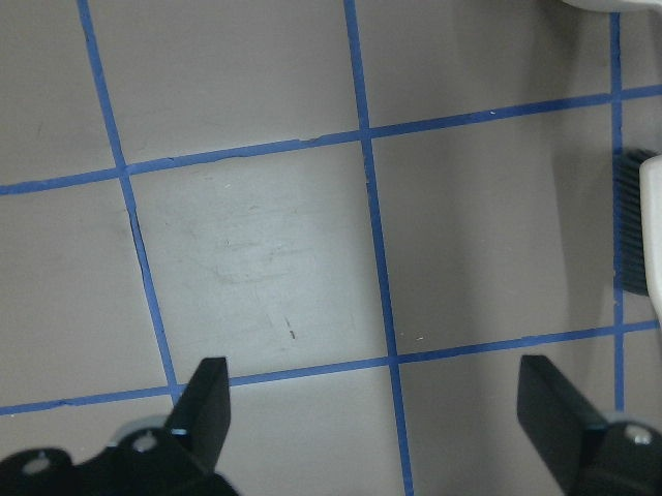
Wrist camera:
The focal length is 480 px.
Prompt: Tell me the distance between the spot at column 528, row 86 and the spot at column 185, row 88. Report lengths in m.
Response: roughly 0.322 m

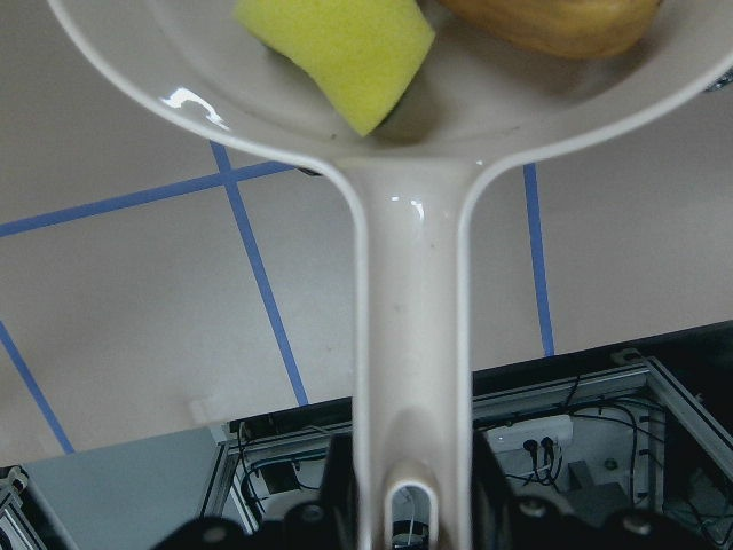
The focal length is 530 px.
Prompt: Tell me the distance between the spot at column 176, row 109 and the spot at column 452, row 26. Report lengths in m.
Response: roughly 0.103 m

